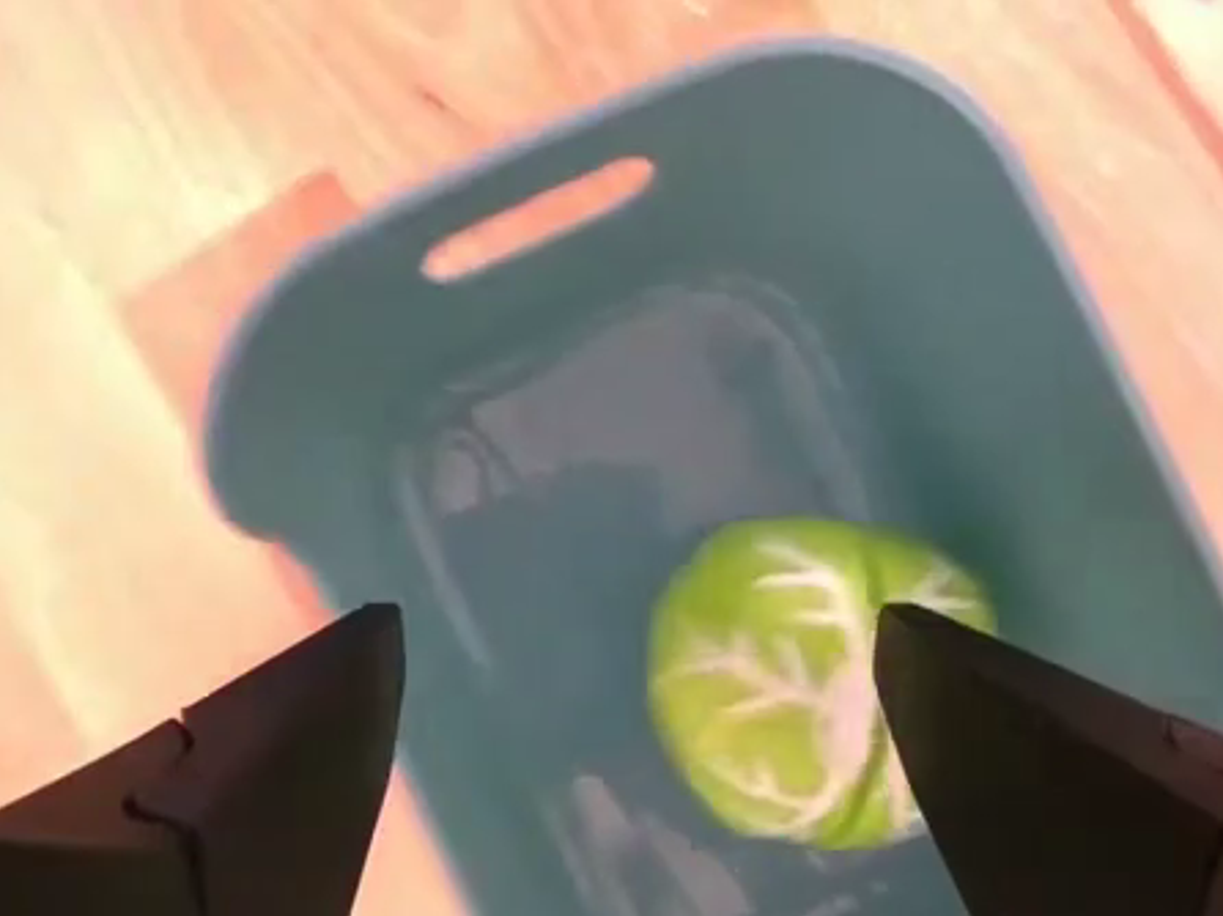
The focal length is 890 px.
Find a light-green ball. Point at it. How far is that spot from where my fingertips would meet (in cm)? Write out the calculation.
Where the fingertips would meet: at (649, 652), depth ≈ 11.0 cm
Light-green ball: at (785, 684), depth ≈ 11.8 cm
Ahead = object depth − fingertip depth = 11.8 − 11.0 = 0.8 cm
Right of the fingertips ≈ 1.9 cm
Down from the fingertips ≈ 0.6 cm
Total distance = √(ahead² + right² + down²) = √(0.8² + 1.9² + 0.6²) = 2.1 cm
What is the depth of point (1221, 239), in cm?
16.3
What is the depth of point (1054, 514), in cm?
12.4
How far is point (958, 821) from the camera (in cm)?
8.9
